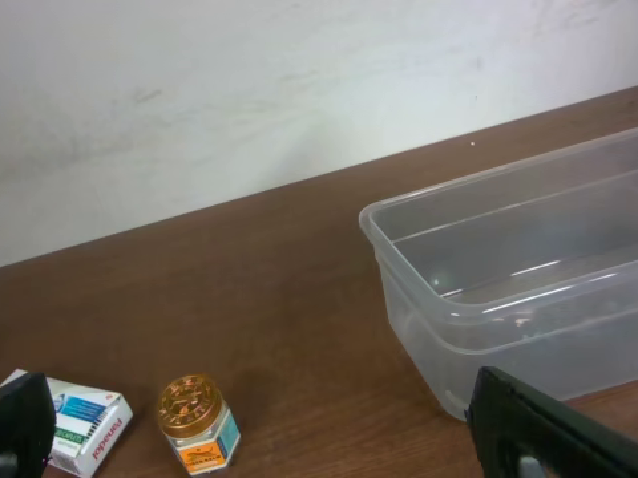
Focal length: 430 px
Comparing the container at 532,251 with the box at 92,409, the object closer to the gripper's fingertips is the box.
from the camera's view, the jar is, relative to the container at 532,251, on the left.
The photo shows the box at 92,409, relative to the yellow label, on the left.
Toward the container at 532,251, the jar must move in the image in this vertical direction: up.
best vertical move in the frame to get closer to the yellow label: down
